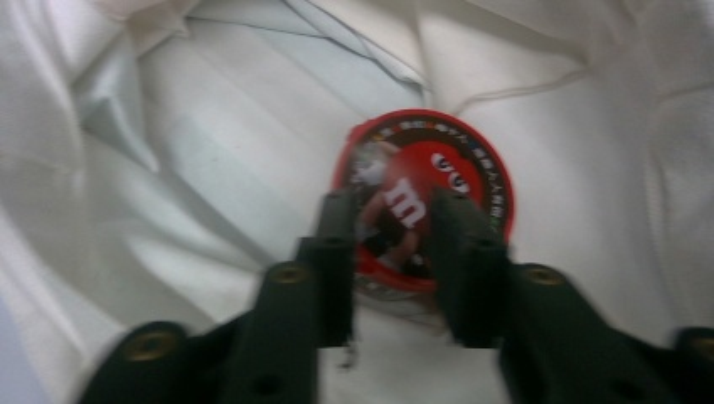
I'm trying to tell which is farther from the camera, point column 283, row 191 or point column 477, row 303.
point column 283, row 191
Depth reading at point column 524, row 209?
15.4 centimetres
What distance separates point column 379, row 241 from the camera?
10.1 centimetres
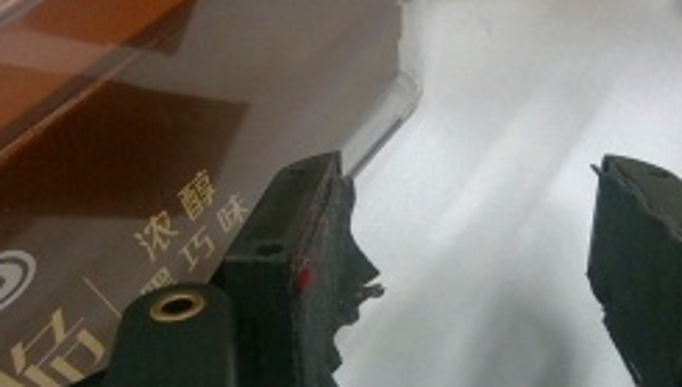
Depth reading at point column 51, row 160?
7.8 centimetres
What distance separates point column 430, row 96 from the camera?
15.5 centimetres
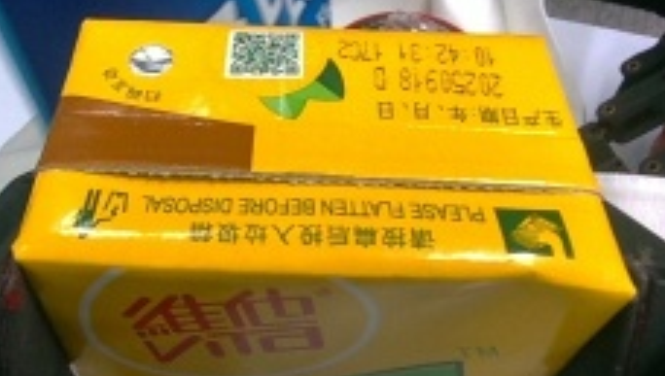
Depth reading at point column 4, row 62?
37.1 centimetres
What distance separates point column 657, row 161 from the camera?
25.8 centimetres
